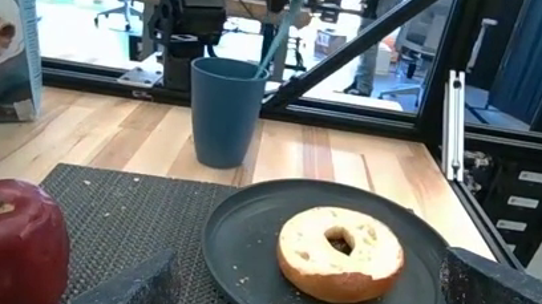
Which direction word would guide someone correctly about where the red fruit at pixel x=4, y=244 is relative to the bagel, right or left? left
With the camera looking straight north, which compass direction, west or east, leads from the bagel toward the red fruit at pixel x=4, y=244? west
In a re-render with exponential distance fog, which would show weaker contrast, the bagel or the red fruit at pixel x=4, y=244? the bagel
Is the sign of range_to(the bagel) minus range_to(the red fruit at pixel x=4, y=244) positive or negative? positive
